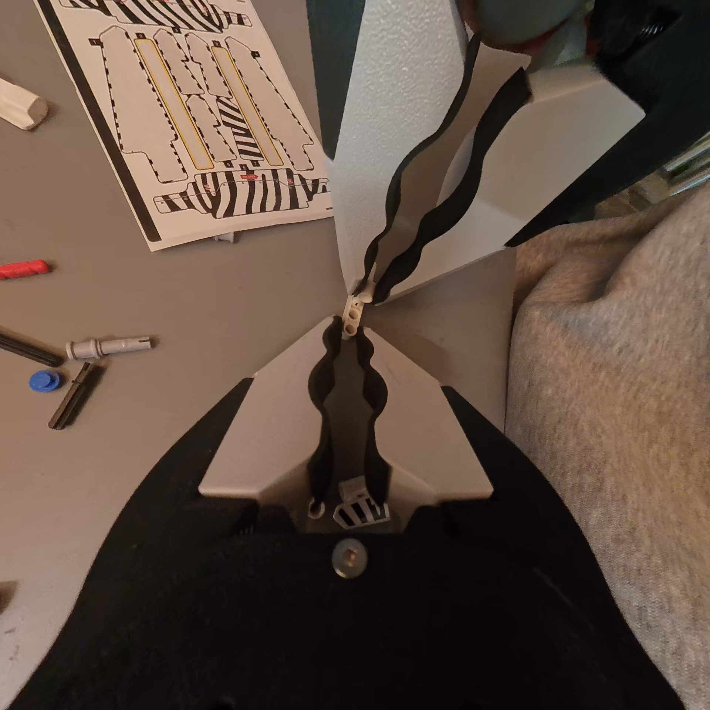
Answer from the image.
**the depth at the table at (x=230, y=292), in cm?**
Maybe 13.6 cm.

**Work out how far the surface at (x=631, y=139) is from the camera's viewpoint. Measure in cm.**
Roughly 6.8 cm from the viewpoint.

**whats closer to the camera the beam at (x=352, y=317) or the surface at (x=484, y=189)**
Closer: the surface at (x=484, y=189)

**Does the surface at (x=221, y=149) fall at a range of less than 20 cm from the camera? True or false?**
True

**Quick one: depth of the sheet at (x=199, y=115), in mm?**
The depth is 147 mm.

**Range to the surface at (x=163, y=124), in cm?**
About 13.9 cm from the camera.

